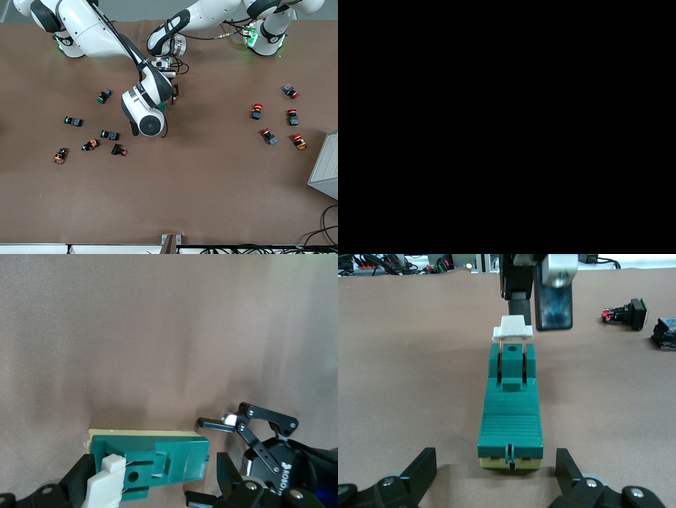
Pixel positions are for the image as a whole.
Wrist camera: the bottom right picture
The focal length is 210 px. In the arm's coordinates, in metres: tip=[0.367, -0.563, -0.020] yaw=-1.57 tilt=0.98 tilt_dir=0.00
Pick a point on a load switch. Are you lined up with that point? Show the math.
Load switch: pixel (510, 413)
Going straight down, the gripper lands at: (495, 460)
Offset right in the image: about 0.013 m
Offset up in the image: about 0.014 m
Image right, in the arm's axes = (cos(yaw), sin(yaw)) = (cos(-1.57), sin(-1.57)) = (0.001, -1.000)
Image up, in the arm's axes = (-sin(yaw), cos(yaw)) = (1.000, 0.001)
Move = offset right * image right + offset up * image up = 0.013 * (0.001, -1.000) + 0.014 * (1.000, 0.001) = (0.014, -0.013) m
Goal = tip + move = (0.367, -0.563) + (0.014, -0.013) = (0.381, -0.576) m
Length of the move = sqrt(0.014^2 + (-0.013)^2) = 0.019 m
Lined up (within 0.02 m)? 0.019 < 0.02, so yes
